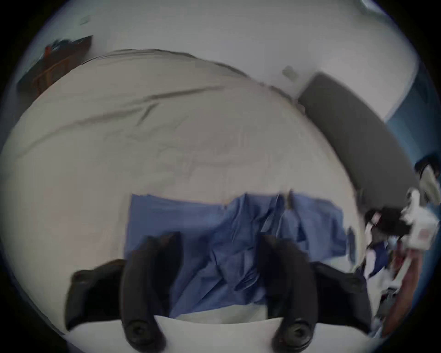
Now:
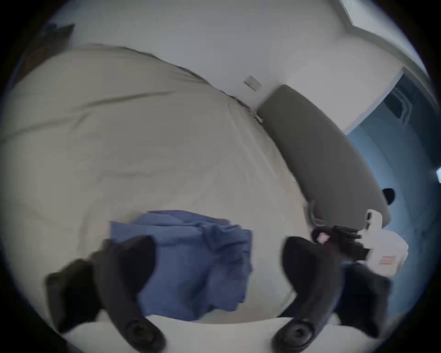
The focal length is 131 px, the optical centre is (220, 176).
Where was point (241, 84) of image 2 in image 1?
[280, 74]
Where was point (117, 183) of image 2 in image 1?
[213, 175]
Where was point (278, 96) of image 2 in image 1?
[316, 83]
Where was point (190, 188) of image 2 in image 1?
[275, 178]
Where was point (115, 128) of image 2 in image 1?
[190, 121]
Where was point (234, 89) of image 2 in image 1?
[273, 79]
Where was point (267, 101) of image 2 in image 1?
[306, 89]
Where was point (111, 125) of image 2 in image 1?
[185, 118]
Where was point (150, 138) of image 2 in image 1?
[228, 131]
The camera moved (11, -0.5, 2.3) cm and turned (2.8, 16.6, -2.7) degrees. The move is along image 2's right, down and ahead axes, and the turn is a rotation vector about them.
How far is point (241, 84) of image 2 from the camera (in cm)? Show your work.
Match in image 1: (280, 74)
Lens distortion: too large to triangulate
Depth by eye: about 107.5 cm
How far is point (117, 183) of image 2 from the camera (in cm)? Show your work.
Match in image 1: (213, 175)
Lens distortion: too large to triangulate
Depth by eye: about 18.9 cm
